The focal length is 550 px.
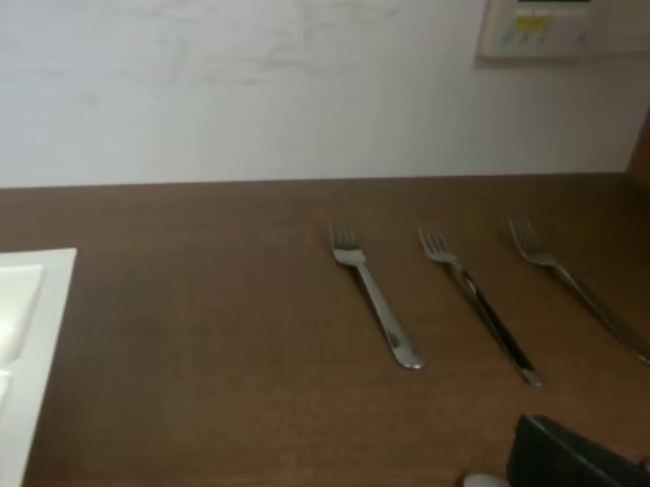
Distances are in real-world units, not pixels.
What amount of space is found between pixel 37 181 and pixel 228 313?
12.88 inches

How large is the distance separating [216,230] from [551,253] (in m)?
0.309

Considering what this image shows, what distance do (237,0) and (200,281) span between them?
0.295 m

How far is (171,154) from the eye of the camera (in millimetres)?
596

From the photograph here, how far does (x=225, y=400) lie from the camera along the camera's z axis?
32.7 centimetres

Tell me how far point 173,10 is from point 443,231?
345mm

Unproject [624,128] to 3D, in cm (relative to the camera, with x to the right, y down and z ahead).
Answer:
(35.6, -13.9, 71.0)

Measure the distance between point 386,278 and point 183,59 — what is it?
1.011ft

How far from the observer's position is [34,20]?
498mm

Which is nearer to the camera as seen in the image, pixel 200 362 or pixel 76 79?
pixel 200 362

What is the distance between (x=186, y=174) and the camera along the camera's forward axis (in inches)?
24.09

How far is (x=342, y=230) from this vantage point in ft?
1.740

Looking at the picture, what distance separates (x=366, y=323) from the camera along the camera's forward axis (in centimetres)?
40.9

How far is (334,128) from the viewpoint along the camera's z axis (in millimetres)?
625

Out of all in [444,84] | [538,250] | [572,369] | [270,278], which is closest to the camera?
[572,369]

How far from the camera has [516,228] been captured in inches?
22.24

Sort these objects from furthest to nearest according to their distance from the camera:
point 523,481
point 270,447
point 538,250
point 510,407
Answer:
point 538,250 > point 510,407 > point 270,447 > point 523,481

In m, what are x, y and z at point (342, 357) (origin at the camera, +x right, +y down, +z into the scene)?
(0.011, 0.077, 0.373)

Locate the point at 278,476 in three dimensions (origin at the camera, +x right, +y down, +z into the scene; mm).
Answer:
(-25, 123, 287)

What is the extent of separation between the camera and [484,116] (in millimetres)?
659

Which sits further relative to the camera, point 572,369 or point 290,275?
point 290,275

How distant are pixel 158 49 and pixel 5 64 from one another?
15.6 centimetres

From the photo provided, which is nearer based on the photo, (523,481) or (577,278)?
(523,481)
